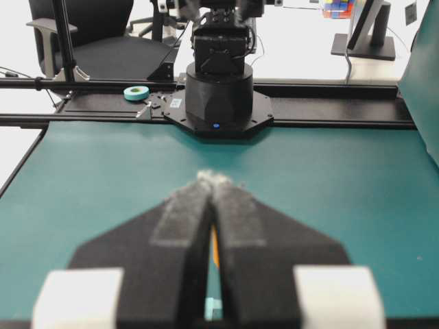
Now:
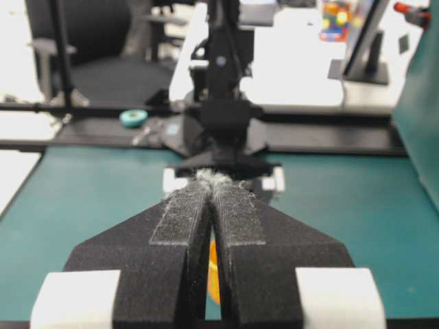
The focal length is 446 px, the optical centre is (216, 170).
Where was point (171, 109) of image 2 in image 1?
[175, 83]
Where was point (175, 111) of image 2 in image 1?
[178, 85]
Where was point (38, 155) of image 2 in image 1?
[40, 130]
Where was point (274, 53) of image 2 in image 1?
[277, 28]
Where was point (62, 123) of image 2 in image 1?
[64, 98]
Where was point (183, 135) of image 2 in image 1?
[186, 109]
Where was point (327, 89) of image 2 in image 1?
[331, 64]
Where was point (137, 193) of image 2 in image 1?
[141, 166]
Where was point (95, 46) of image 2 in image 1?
[96, 25]
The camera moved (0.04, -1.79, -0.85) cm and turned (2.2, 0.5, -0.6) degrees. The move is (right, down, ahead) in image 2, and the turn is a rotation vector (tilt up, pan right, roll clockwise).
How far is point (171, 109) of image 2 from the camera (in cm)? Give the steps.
Same point in image 1: (175, 83)
Lens distortion: small
Without the rotation = (175, 83) rotated by (-2.2, -0.5, 0.6) degrees = (172, 100)
Parallax in y = 100 − 109 = -9 px, too small to triangulate
Depth by eye ≈ 105.0 cm
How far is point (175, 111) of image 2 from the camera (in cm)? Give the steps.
Same point in image 1: (178, 85)
Lens distortion: small
Without the rotation = (178, 85) rotated by (-2.2, -0.5, 0.6) degrees = (175, 102)
Parallax in y = 102 − 111 = -9 px, too small to triangulate
Depth by eye ≈ 104.6 cm
